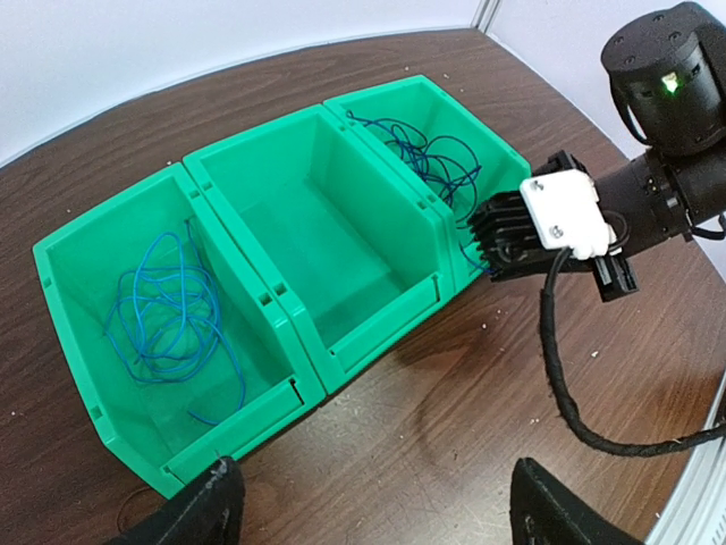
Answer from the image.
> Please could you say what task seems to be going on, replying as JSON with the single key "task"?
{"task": "moving blue cables between green bins"}
> Which is nearer in depth, point 82,328 or point 402,359?
point 82,328
> What's the distance from my viewpoint to the bare table at 477,396, in inches?
approximately 11.1 inches
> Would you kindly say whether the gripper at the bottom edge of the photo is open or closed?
The gripper is open, with its two fingers spread apart.
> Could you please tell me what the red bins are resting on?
The bins are green; a wooden-looking surface.
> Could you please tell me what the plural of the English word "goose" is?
The plural of "goose" is "geese".
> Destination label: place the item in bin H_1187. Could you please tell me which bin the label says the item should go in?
Bin H_1187
> How long would a straight line from point 599,486 to the bare table at 477,396 be, in inches?
approximately 5.8 inches
